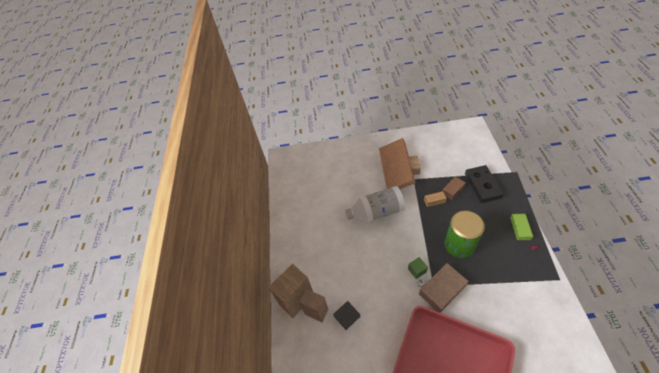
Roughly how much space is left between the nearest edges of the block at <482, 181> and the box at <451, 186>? 2.1 centimeters.
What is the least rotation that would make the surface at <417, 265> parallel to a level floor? 1 deg.
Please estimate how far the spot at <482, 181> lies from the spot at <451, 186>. 8.9 centimeters.
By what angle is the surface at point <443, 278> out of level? 0 deg.
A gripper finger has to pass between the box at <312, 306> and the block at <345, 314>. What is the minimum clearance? 1.9 centimeters.
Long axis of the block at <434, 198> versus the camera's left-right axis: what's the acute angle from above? 12 deg.
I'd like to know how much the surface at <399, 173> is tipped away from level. 26 deg.
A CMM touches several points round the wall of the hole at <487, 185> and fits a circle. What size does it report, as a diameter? 2.3 centimeters.
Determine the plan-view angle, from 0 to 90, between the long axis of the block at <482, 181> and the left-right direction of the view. 78 deg.
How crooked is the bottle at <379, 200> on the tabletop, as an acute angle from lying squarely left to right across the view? 17 deg.
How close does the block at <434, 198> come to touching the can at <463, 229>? 9.3 centimeters.
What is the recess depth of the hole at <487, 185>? 1.4 centimeters.
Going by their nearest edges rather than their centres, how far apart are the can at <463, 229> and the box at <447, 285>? 4.1 centimeters.
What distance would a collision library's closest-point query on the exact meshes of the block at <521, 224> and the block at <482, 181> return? 6.2 centimeters.
